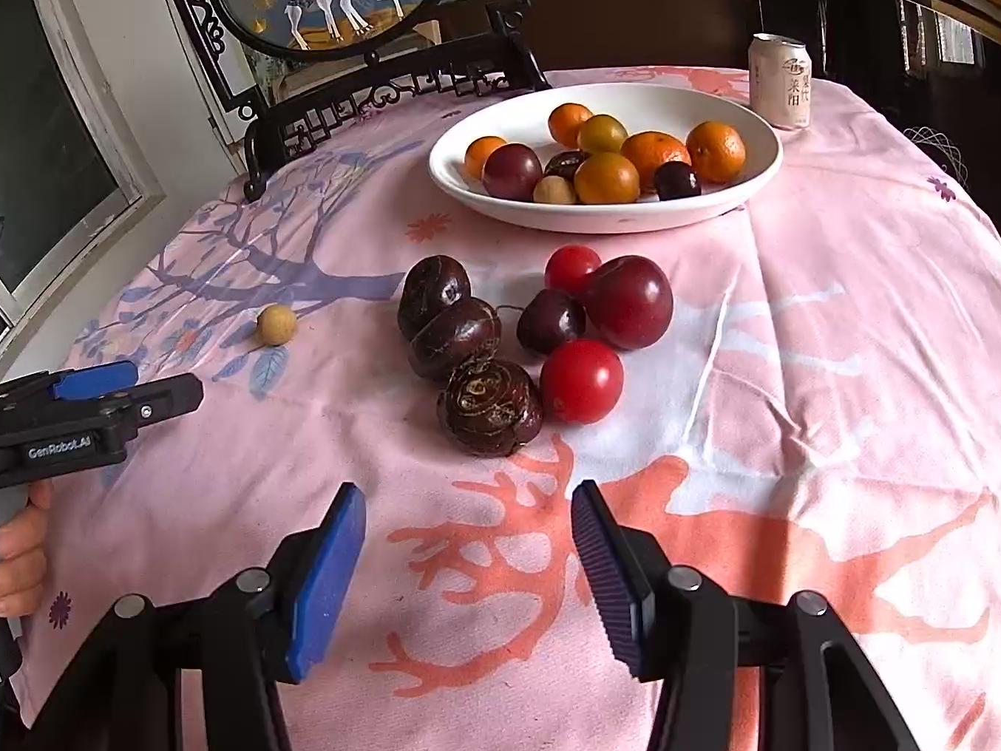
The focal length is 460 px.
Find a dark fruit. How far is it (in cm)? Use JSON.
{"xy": [438, 281], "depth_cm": 20.5}
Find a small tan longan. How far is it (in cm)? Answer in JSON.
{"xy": [278, 322], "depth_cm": 24.9}
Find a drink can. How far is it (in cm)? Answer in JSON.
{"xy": [779, 61], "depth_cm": 26.2}
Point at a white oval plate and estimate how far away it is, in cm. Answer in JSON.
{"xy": [639, 105], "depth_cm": 34.2}
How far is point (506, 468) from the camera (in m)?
0.168
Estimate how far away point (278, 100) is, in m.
1.261
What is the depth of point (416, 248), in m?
0.284
